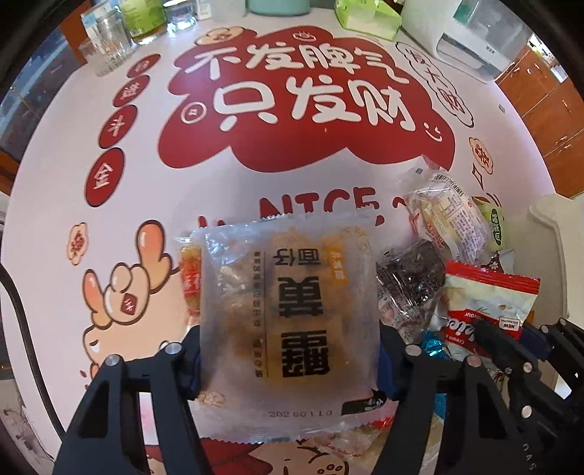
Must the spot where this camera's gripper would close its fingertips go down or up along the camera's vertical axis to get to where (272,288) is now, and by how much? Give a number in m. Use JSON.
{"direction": "up", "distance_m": 0.020}

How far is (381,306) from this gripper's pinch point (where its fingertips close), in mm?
67

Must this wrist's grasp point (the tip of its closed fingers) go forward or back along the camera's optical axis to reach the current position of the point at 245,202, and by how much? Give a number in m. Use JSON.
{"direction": "forward", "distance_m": 0.024}

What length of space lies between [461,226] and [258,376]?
156 mm

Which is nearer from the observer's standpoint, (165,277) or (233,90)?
(165,277)

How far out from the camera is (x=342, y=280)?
8.6cm

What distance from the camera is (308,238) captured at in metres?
0.094

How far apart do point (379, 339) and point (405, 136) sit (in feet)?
0.642

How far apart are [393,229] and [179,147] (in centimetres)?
18.7

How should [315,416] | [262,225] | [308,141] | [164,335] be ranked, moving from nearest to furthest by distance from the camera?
[315,416] < [262,225] < [164,335] < [308,141]

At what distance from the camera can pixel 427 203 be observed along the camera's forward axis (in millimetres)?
143

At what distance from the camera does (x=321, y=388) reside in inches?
2.68

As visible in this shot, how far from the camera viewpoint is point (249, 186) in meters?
0.157

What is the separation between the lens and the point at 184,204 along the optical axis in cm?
15.1

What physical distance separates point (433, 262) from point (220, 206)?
15.8 cm

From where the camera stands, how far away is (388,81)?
0.663ft

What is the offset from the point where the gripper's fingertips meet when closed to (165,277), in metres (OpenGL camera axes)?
(-0.087, 0.014, -0.009)

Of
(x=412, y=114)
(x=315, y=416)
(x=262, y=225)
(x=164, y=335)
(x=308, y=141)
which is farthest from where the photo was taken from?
(x=412, y=114)

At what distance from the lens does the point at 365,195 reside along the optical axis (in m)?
0.163

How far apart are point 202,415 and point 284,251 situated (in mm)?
78

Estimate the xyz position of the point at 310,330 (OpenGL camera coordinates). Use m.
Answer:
(0.007, -0.029, -0.075)

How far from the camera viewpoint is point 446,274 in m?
0.119

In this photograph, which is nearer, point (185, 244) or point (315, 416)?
point (315, 416)

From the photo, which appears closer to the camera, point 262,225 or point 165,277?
point 262,225

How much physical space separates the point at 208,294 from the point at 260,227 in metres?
0.035

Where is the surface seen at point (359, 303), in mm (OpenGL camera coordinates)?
(27, -22, -83)

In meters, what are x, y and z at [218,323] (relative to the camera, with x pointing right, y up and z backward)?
(-0.026, -0.028, -0.077)
